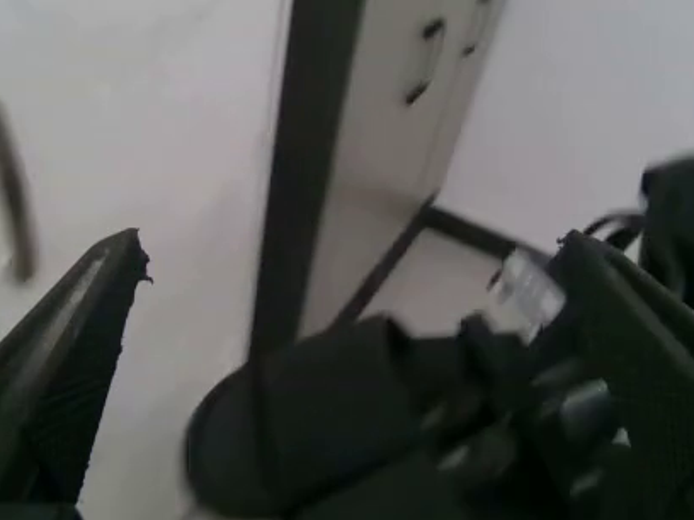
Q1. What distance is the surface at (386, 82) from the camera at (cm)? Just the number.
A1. 69.0

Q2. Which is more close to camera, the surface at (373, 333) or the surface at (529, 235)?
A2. surface at (373, 333)

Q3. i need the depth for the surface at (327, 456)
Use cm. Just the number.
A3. 31.0

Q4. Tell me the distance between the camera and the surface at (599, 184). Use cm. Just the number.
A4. 114.2

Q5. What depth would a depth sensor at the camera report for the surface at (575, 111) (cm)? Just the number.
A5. 109.3

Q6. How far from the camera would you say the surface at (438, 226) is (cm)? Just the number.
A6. 131.3

